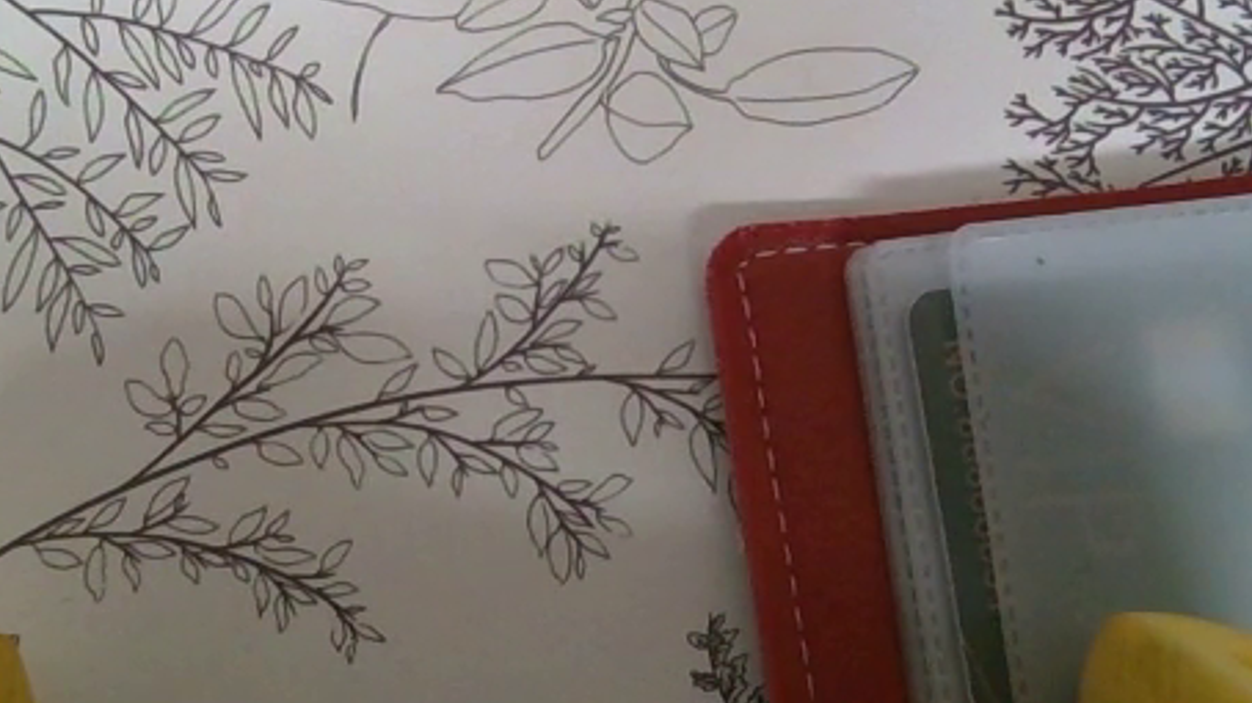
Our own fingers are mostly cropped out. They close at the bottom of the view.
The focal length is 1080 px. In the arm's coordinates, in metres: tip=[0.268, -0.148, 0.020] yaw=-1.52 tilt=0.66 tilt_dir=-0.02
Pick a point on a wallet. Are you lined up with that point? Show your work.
Wallet: at (803, 558)
Where the gripper would land if lowered straight down: (551, 660)
Gap right in the image ~ 0.025 m
Gap up in the image ~ 0.010 m
Image right, in the arm's axes = (cos(yaw), sin(yaw)) = (cos(-1.52), sin(-1.52)) = (0.051, -0.999)
Image up, in the arm's axes = (-sin(yaw), cos(yaw)) = (0.999, 0.051)
Move = gap right * image right + gap up * image up = 0.025 * (0.051, -0.999) + 0.010 * (0.999, 0.051) = (0.011, -0.024) m
Target = tip + move = (0.268, -0.148) + (0.011, -0.024) = (0.279, -0.172) m
Distance to move = sqrt(0.011**2 + (-0.024)**2) = 0.026 m
Lined up (within 0.02 m)? 0.026 >= 0.02, so no
